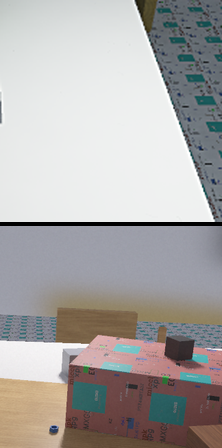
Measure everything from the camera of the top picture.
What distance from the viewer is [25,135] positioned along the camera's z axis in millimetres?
415

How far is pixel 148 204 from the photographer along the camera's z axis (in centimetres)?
36.7

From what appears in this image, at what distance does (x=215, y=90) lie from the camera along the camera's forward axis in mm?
1970

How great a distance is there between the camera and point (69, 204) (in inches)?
13.97

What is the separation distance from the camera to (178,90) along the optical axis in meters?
1.946

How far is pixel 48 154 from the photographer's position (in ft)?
1.308
